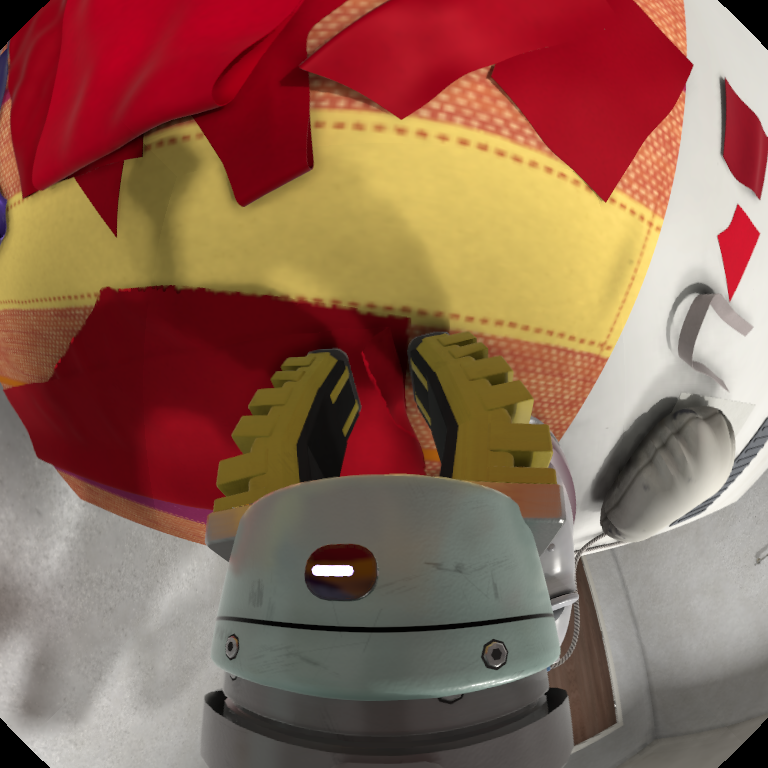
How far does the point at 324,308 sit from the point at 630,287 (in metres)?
0.139

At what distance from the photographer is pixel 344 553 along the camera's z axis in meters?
0.035

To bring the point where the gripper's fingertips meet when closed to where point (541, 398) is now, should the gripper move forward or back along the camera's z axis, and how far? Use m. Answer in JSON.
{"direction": "forward", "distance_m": 0.027}

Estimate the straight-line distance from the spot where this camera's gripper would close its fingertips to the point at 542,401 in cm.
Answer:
8.9

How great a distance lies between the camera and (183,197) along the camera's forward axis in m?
0.084

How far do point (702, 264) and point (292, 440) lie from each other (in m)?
0.215

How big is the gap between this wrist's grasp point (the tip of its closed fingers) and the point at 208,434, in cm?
11.4

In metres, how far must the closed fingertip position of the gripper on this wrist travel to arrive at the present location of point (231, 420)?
0.090

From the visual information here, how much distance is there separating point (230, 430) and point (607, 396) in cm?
21.9

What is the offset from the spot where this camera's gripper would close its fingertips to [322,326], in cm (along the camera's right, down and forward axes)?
(-2.4, -2.5, 0.2)

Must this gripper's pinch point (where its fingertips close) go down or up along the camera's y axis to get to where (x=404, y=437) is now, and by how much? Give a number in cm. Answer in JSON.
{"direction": "down", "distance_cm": 2.5}

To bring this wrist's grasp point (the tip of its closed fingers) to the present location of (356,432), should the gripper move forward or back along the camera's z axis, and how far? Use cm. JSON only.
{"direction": "forward", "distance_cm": 3.8}

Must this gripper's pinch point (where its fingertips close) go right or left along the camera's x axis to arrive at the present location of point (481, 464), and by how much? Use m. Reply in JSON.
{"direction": "right", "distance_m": 0.022}

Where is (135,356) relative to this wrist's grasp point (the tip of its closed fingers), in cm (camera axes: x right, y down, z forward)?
(-13.3, -1.7, 0.8)

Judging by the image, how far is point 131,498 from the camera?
0.762ft

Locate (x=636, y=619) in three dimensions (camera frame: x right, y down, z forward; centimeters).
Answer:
(250.5, 233.6, 163.2)

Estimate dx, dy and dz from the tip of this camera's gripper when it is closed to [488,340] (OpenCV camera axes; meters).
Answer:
(0.045, -0.021, 0.007)

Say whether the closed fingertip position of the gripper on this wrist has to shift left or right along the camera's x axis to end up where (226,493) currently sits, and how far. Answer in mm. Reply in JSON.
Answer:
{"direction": "left", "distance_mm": 42}

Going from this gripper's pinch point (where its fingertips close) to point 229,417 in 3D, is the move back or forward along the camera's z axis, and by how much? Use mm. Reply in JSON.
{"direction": "forward", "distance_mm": 31}

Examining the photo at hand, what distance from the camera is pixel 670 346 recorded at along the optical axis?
0.125m
